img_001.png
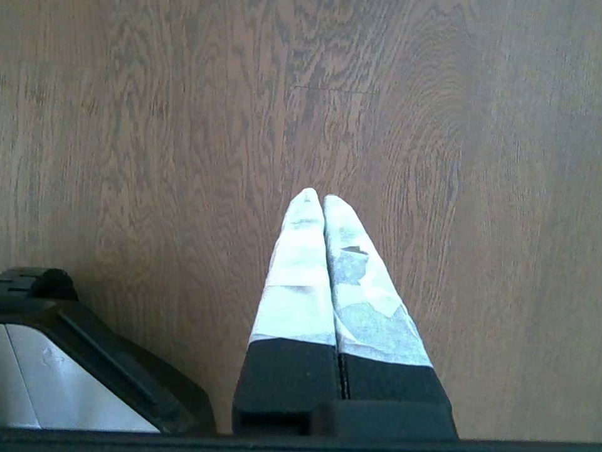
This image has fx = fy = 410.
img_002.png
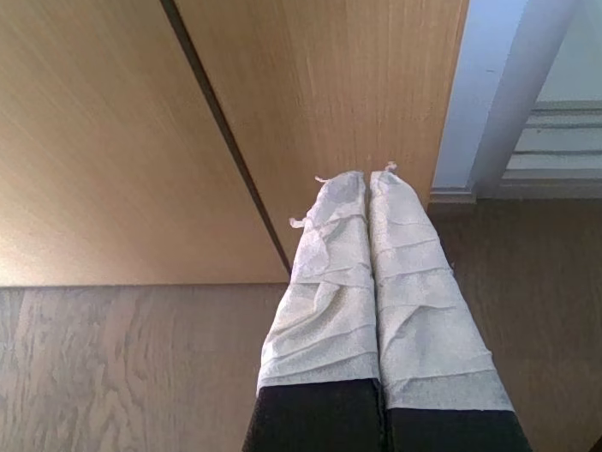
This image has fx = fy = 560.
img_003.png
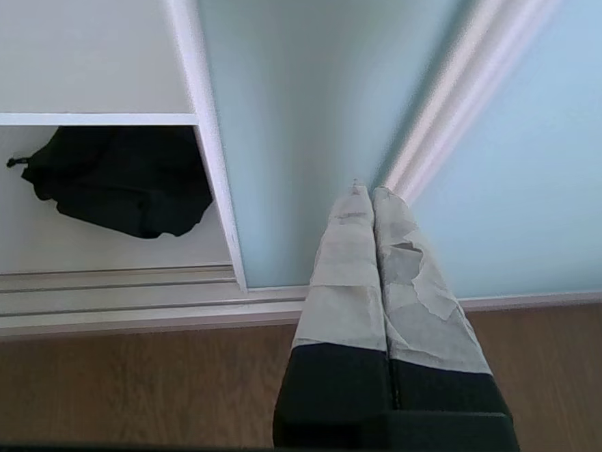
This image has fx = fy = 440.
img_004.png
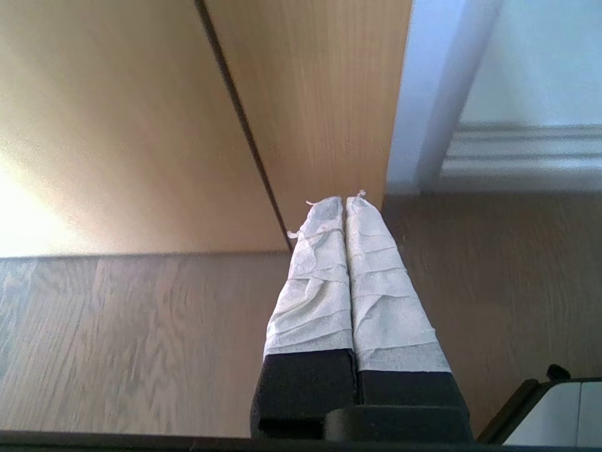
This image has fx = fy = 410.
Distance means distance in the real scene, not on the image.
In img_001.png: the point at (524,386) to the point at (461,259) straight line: 22.2 cm
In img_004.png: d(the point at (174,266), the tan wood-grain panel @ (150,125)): 41.7 cm
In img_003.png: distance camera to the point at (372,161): 37.9 cm
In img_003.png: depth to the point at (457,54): 25.4 cm
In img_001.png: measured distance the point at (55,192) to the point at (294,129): 35.5 cm
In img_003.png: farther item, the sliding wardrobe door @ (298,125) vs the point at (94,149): The point at (94,149)
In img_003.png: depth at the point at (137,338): 84.7 cm
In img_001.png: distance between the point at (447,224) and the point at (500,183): 9.6 cm
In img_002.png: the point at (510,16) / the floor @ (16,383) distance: 74.0 cm
